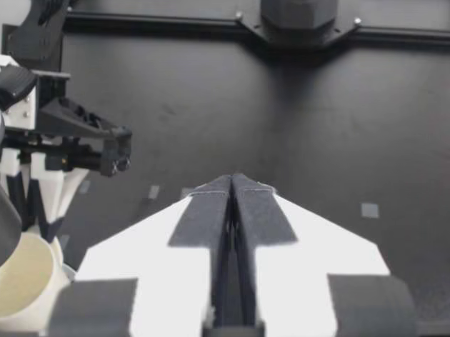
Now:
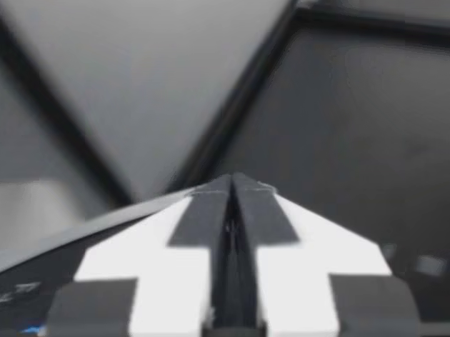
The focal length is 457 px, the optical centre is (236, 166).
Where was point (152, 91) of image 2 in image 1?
out of view
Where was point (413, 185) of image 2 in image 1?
[176, 136]
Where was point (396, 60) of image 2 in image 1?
[158, 44]
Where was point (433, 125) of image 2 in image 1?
[190, 89]
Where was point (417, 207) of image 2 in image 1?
[180, 152]
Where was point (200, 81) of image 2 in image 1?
out of view
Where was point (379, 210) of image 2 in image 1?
[150, 159]
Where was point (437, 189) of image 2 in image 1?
[196, 136]
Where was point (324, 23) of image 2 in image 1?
[94, 18]
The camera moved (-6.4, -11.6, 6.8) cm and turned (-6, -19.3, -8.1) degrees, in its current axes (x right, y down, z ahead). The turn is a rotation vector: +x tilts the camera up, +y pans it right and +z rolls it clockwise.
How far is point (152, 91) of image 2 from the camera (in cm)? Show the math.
Same point in image 1: out of view, so can't triangulate
Estimated depth ≈ 48.3 cm
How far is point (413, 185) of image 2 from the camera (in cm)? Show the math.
Same point in image 1: (176, 136)
Lens distortion: small
With the camera's turn undone = (176, 136) rotated by (6, 19.3, 8.1) degrees = (340, 89)
Shift in y = 89 − 185 = -96 px
Pixels from centre = 89 − 166 = -77 px
Depth = (focal length × move down − pixels from centre × move ahead) ÷ shift = (457 × (-11.6) − (-77) × 6.8) ÷ (-96) = (-5301.2 − (-523.6)) ÷ (-96) = -4777.6 ÷ (-96) = 49.8 cm
